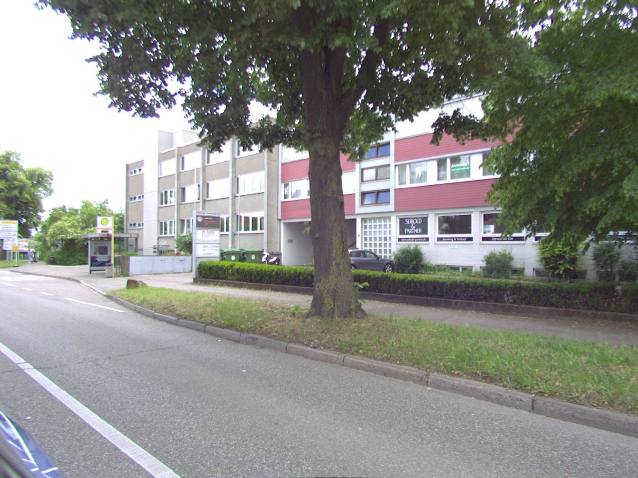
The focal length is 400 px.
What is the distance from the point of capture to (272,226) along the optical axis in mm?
31966

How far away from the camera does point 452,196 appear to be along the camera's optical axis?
22.2 meters

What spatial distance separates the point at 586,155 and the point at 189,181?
38203mm

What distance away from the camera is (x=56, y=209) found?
50.1m

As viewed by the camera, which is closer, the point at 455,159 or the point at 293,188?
the point at 455,159

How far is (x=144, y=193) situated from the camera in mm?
47268

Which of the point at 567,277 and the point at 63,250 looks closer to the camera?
the point at 567,277

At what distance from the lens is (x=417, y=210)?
77.9 ft

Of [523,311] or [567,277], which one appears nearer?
[523,311]

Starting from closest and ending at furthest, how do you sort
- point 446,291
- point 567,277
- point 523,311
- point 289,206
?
point 523,311
point 446,291
point 567,277
point 289,206

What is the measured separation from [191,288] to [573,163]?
1447cm

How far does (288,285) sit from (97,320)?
606 cm

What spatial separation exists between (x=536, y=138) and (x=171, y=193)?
41981 mm

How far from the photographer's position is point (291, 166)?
103 feet

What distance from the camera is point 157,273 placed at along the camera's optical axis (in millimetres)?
24458

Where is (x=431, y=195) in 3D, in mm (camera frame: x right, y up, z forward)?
(6619, 2459, 23047)

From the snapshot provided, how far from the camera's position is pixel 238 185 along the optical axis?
35654mm

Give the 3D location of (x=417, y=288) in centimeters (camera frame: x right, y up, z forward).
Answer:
(263, -128, 1052)

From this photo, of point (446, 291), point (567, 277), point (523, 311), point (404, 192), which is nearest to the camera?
point (523, 311)

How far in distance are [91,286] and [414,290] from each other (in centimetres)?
1692

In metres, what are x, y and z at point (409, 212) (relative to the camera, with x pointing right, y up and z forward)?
(5.59, 1.56, 24.18)

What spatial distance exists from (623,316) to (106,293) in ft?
56.0

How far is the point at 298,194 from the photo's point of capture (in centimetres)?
3150
